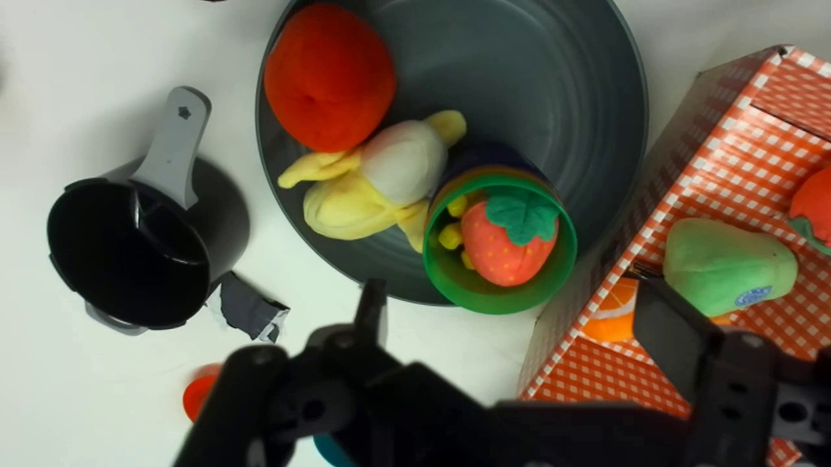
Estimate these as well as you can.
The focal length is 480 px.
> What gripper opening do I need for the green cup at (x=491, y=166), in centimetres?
8.6
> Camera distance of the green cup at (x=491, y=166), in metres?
0.253
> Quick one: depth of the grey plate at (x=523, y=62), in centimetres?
31.0
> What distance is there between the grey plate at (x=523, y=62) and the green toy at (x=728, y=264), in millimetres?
180
